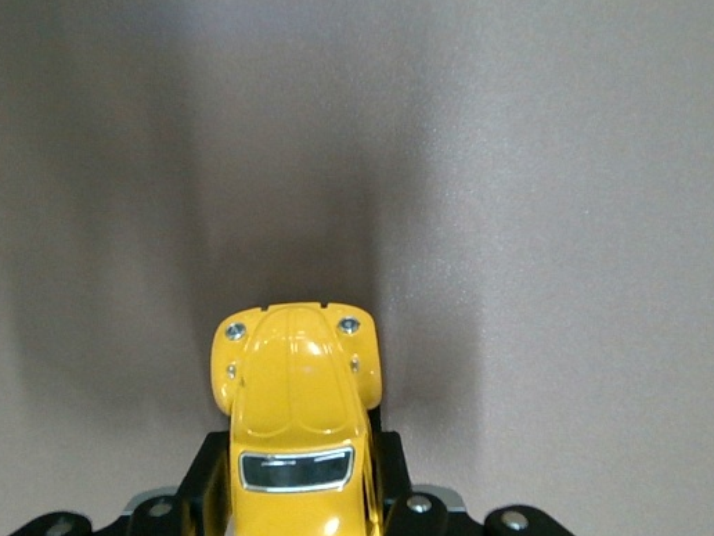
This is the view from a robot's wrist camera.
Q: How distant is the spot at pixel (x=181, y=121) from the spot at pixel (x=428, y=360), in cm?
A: About 10.1 cm
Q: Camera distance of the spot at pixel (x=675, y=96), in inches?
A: About 6.1 in
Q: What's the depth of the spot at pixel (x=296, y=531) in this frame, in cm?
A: About 13.0 cm
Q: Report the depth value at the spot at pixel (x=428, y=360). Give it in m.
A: About 0.165 m
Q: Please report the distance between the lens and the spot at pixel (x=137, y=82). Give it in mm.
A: About 149 mm
